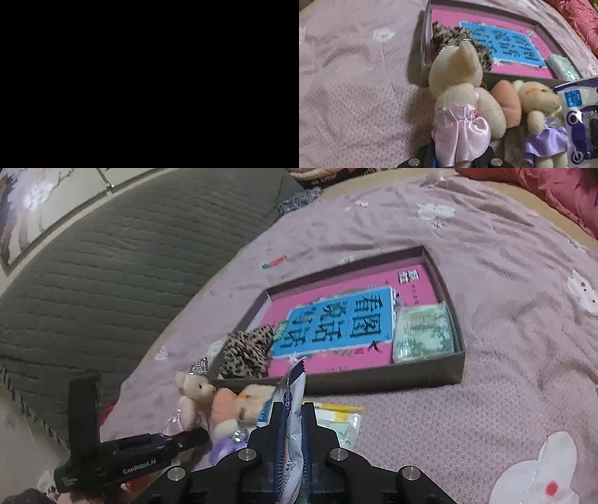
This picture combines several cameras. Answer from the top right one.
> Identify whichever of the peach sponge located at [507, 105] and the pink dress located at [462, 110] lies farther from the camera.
the peach sponge
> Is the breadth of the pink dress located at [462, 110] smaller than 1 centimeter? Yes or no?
no
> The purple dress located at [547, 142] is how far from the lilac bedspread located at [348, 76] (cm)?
~22.2 centimeters
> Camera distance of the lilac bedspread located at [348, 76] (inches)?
~5.7 inches
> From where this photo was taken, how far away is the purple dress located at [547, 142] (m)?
~0.109 meters
